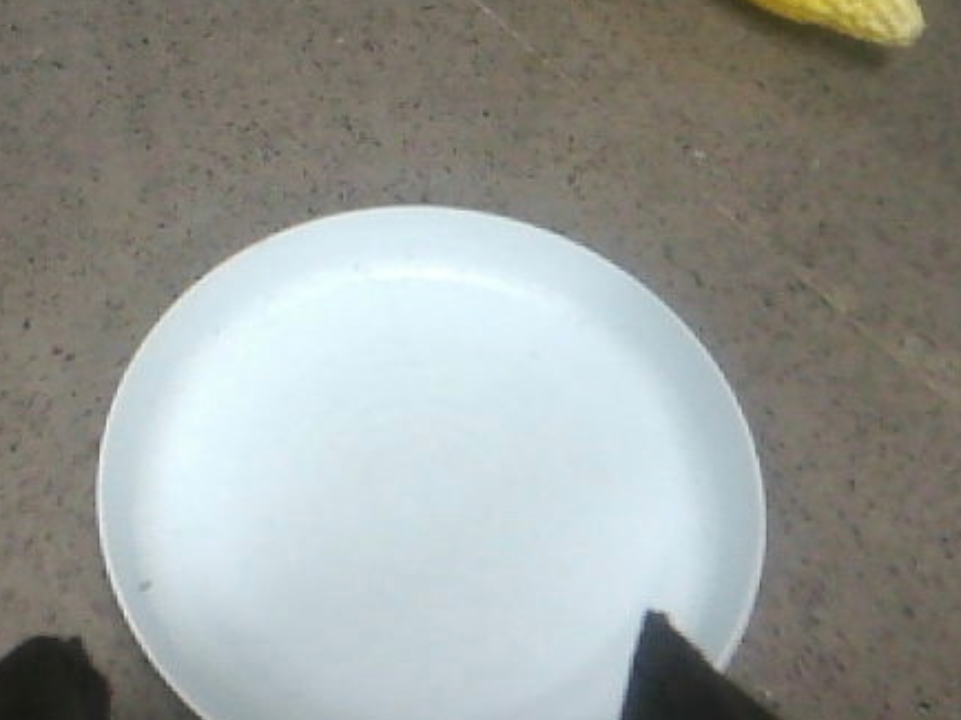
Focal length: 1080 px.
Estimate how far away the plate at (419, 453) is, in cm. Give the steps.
Physical size ≈ 18.0 cm
Opposite edges: (193, 711), (657, 298)
Size in pixels = √((657 − 193)² + (711 − 298)²) = 621 px
Depth = focal length × physical size / size in pixels = 1080 × 18.0 / 621 = 31.3 cm
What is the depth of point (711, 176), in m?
0.375
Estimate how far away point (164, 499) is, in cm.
30.3
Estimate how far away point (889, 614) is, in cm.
31.0
